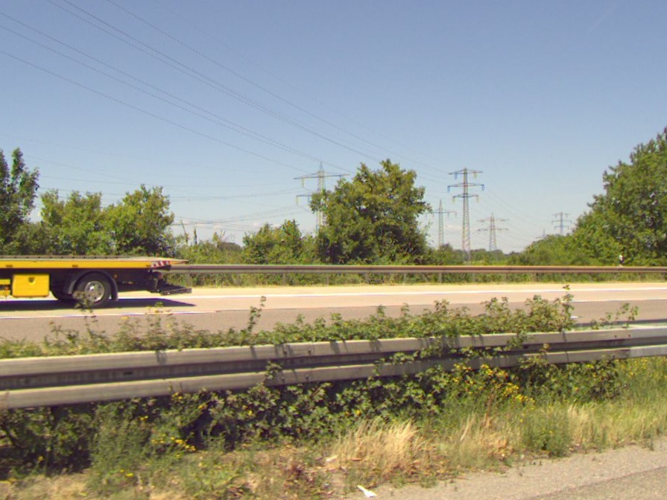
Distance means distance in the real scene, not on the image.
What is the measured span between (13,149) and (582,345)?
77.3ft

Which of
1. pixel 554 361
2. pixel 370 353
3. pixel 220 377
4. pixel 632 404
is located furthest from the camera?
pixel 554 361

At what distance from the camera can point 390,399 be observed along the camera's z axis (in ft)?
20.8

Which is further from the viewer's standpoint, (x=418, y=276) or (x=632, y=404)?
(x=418, y=276)

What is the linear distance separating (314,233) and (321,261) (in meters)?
5.69

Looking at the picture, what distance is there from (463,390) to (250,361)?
6.70 feet

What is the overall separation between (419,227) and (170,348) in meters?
31.6

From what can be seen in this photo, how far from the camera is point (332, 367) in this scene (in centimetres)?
584

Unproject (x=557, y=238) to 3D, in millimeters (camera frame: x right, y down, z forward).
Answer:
(14074, -749, 49398)

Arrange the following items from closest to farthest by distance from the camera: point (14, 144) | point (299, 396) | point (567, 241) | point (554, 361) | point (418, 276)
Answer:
point (299, 396) → point (554, 361) → point (14, 144) → point (418, 276) → point (567, 241)

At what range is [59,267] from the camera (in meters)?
16.4

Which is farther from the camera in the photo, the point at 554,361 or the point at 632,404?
the point at 554,361

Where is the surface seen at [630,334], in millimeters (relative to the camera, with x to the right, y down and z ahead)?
(3095, 861, 8308)

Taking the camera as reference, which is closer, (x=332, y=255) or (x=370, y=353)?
(x=370, y=353)

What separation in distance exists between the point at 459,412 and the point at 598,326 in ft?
7.75

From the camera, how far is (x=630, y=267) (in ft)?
149

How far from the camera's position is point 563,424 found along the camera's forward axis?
20.5ft

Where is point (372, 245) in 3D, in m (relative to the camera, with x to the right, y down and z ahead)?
(1.67, -0.20, 34.36)

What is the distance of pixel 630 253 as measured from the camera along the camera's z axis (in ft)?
149

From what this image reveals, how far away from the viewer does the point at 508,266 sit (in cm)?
3821

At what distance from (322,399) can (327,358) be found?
0.32 meters

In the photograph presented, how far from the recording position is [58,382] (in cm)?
452

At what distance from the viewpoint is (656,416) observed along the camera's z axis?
277 inches
